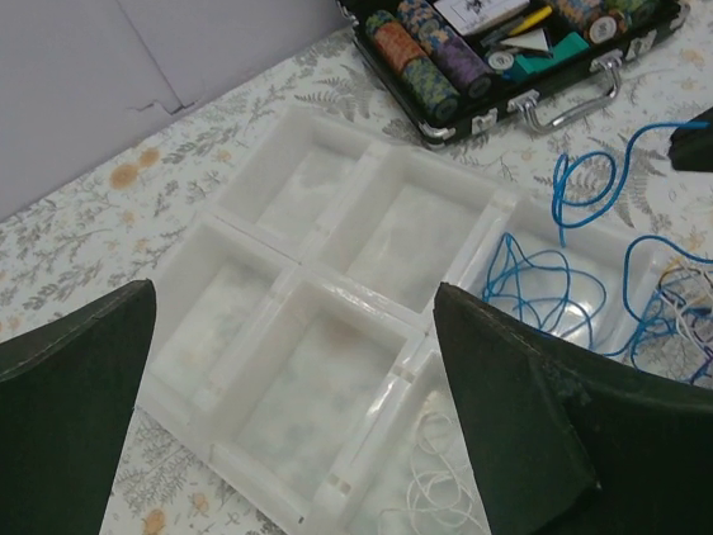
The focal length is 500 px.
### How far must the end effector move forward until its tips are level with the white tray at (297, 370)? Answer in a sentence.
The white tray at (297, 370) lies ahead of the gripper tips, along the gripper axis, by 0.117 metres.

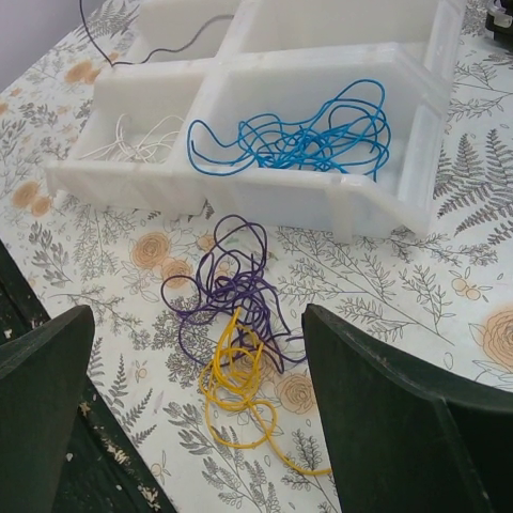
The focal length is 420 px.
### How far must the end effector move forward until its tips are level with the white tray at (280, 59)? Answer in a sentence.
The white tray at (280, 59) lies ahead of the gripper tips, along the gripper axis, by 0.262 metres.

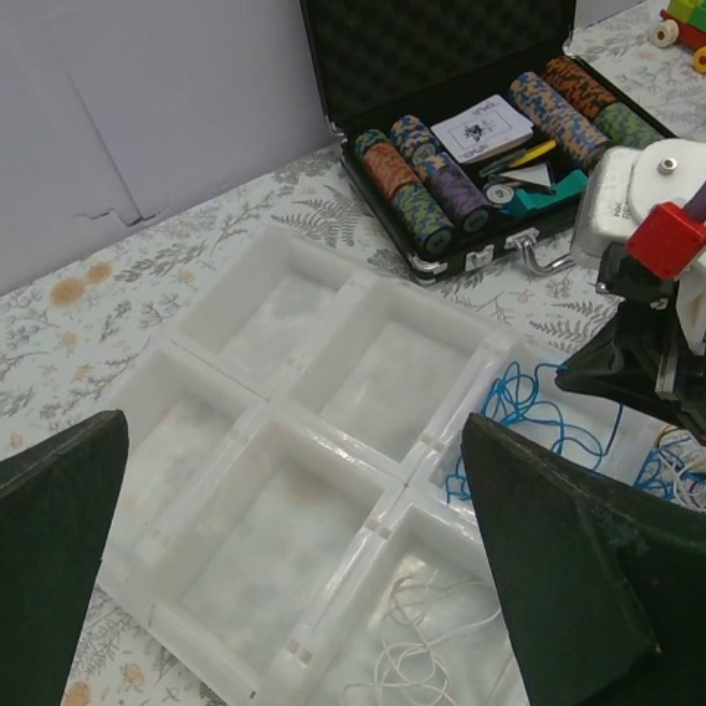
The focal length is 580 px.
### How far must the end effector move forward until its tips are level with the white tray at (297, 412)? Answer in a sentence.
The white tray at (297, 412) lies ahead of the gripper tips, along the gripper axis, by 0.162 metres.

